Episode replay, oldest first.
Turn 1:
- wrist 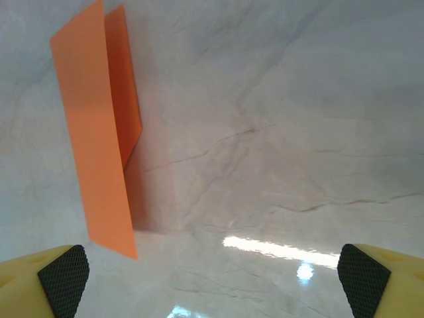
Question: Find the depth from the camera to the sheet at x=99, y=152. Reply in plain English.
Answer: 209 millimeters.

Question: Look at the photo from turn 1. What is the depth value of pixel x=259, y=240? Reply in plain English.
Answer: Around 160 millimeters.

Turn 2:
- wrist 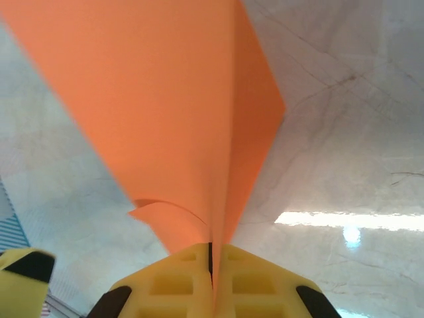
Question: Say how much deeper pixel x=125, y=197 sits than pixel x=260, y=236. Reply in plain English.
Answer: Roughly 83 millimeters.

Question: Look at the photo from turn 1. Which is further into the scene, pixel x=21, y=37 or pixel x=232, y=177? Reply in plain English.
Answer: Pixel x=21, y=37, it's more distant.

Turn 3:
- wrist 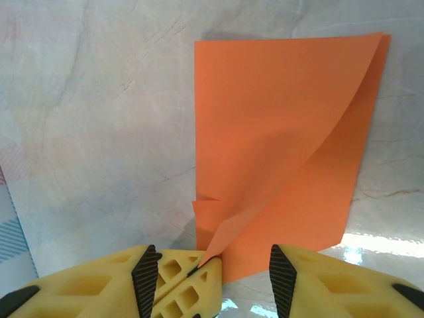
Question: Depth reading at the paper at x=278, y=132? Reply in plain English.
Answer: Estimated at 132 millimeters.

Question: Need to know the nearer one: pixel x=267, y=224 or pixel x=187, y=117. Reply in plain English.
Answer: Pixel x=267, y=224 is nearer.

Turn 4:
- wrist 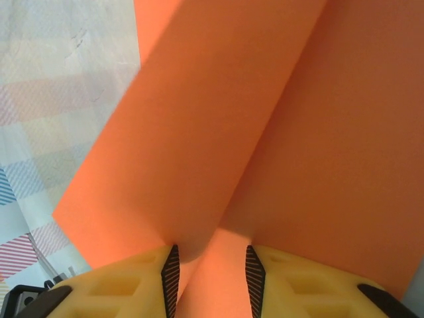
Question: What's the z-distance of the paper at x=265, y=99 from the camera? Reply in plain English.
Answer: The camera is 66 millimeters from the paper at x=265, y=99.

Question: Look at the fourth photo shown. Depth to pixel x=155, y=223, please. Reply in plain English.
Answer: That's 103 millimeters.

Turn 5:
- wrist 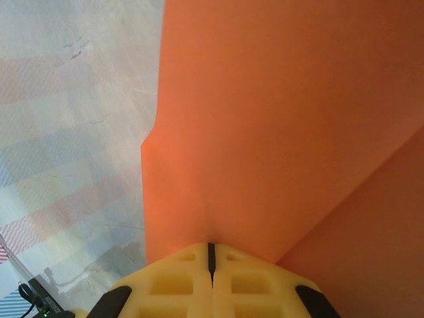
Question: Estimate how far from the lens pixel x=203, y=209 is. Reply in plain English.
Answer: 89 millimeters from the camera.

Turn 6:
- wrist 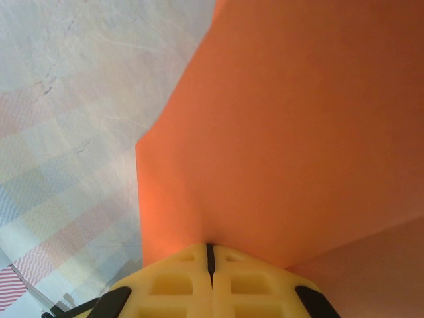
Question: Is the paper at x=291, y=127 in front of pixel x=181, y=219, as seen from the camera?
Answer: Yes.

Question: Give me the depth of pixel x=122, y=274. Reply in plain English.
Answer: The camera is 167 millimeters from pixel x=122, y=274.

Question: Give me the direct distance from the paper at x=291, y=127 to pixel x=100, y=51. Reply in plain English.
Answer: 60 millimeters

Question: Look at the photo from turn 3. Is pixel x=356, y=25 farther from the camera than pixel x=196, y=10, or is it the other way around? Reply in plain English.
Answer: That would be pixel x=196, y=10.

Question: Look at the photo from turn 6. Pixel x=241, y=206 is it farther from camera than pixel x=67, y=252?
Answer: No.

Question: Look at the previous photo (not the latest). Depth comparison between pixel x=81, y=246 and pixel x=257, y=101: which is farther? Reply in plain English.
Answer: Probably pixel x=81, y=246.

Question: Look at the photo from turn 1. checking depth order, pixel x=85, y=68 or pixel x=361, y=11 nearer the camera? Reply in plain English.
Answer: pixel x=361, y=11

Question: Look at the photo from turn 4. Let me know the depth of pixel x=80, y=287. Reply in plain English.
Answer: I'd estimate 63 millimeters.

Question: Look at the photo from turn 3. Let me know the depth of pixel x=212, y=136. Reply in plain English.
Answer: About 163 millimeters.

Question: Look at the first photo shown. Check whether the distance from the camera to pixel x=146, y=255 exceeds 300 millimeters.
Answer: No.

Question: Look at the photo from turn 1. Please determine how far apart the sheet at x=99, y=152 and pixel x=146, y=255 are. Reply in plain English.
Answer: Roughly 97 millimeters in a straight line.

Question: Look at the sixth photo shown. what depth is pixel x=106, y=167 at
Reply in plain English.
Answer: About 109 millimeters from the camera.

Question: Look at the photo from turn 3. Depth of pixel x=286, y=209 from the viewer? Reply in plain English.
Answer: Close to 141 millimeters.

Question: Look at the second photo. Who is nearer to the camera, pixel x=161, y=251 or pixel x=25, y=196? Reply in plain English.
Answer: Pixel x=161, y=251 is closer.

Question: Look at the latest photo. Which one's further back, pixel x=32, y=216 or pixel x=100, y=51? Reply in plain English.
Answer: Pixel x=32, y=216 is further.

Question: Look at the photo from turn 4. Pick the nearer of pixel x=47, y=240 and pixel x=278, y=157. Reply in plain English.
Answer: The closer one is pixel x=278, y=157.

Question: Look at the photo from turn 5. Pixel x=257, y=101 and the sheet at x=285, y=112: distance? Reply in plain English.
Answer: Somewhere around 7 millimeters.

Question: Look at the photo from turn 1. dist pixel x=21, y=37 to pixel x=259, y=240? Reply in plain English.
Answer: Roughly 335 millimeters.

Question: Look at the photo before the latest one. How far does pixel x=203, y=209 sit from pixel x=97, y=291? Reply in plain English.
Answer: Best guess: 194 millimeters.

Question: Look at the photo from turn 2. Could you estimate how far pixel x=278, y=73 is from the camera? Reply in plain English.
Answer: About 126 millimeters.

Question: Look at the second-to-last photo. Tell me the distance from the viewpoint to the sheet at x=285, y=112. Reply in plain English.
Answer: About 58 millimeters from the camera.

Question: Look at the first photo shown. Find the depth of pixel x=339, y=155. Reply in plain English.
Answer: Roughly 127 millimeters.

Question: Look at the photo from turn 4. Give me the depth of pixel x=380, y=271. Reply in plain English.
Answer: 63 millimeters.

